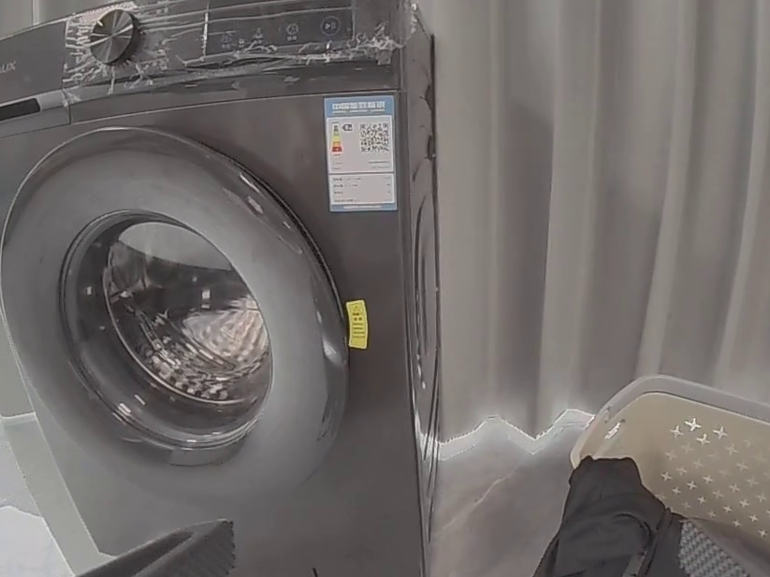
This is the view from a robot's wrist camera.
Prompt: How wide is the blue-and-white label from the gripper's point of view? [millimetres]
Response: approximately 66 millimetres

